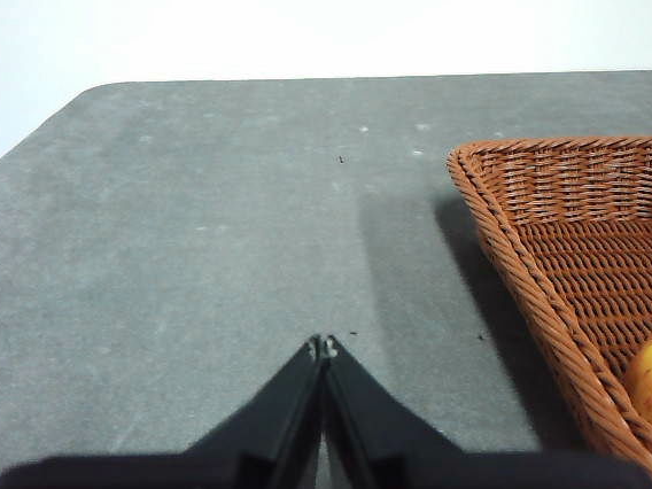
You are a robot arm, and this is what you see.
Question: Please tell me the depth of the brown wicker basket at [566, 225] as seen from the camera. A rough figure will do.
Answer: 0.39 metres

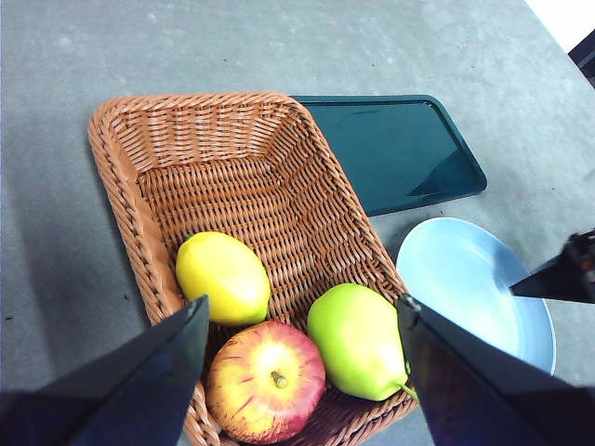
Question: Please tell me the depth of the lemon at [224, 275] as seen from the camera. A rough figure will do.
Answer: 0.29 metres

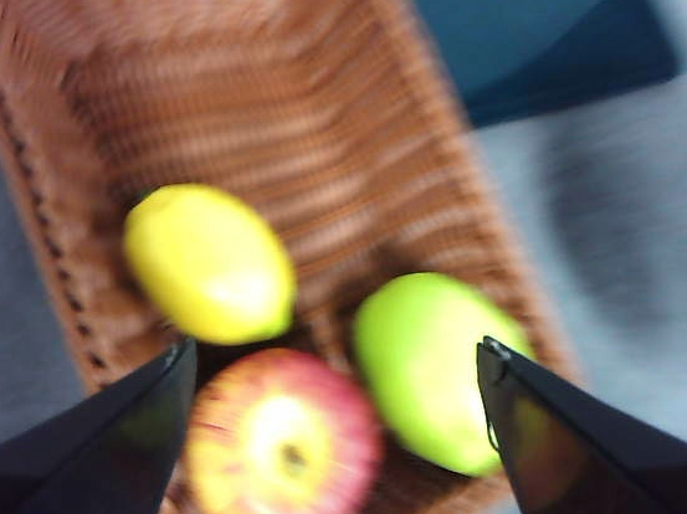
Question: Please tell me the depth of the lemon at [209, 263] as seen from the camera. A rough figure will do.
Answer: 0.23 metres

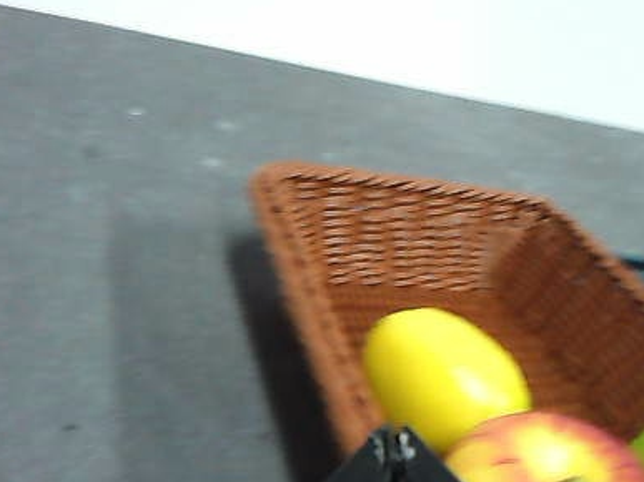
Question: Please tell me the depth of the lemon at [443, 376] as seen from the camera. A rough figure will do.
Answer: 0.27 metres

